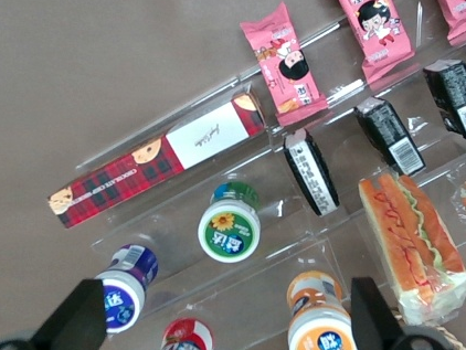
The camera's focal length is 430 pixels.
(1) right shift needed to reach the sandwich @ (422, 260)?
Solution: Yes
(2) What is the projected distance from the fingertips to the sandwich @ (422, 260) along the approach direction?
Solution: Roughly 14.8 centimeters
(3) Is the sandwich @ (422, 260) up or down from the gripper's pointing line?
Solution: Down
